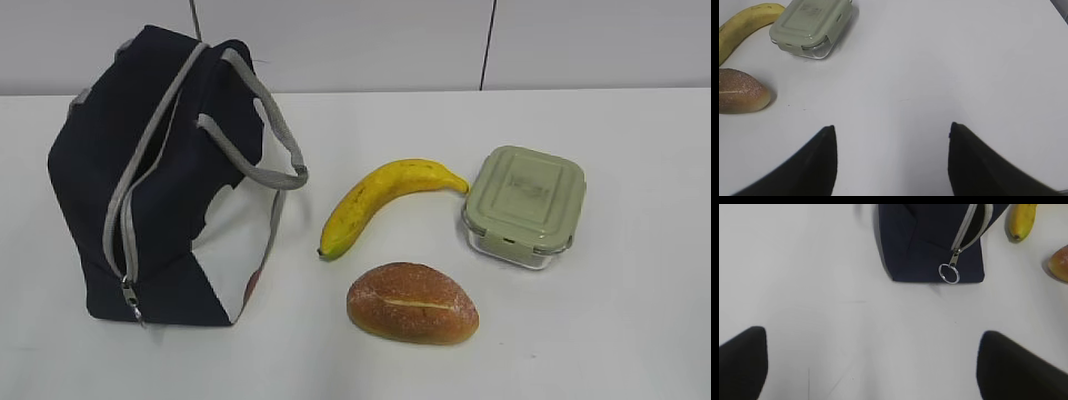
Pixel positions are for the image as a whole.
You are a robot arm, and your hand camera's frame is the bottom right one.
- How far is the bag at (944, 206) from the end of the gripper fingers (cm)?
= 22.1
